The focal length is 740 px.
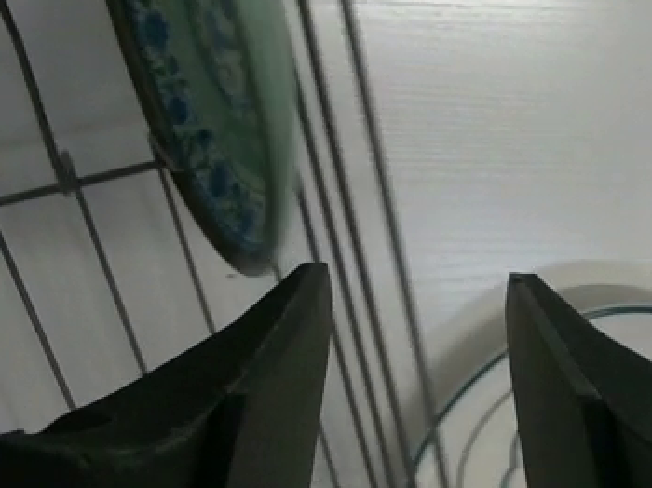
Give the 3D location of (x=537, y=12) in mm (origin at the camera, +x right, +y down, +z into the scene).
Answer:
(87, -96, 288)

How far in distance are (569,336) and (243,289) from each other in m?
0.225

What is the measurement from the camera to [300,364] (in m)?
0.122

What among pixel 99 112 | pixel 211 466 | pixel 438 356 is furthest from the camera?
pixel 438 356

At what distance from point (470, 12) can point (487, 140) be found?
5.5 cm

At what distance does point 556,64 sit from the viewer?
0.298 m

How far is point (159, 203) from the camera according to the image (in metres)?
0.297

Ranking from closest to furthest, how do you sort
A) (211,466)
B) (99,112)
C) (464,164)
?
(211,466), (99,112), (464,164)

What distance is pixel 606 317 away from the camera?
0.347 metres

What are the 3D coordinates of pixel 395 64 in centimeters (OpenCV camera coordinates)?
(2.8, -7.2, 28.9)

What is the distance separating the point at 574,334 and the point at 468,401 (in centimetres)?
26.2

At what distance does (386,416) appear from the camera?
0.352 meters

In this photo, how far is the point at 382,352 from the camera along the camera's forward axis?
0.338 meters

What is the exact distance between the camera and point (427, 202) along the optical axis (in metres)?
0.314

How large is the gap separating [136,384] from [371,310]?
9.44 inches

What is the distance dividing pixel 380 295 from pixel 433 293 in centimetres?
2.4

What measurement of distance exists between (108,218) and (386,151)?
4.40 inches

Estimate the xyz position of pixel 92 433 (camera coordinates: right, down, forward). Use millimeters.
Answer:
(-21, 17, 73)

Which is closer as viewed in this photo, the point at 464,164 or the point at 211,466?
the point at 211,466

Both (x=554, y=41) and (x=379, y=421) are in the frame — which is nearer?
(x=554, y=41)

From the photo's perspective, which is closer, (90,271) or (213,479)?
(213,479)

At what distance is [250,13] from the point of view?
0.143 meters

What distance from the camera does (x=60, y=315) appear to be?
0.310 metres
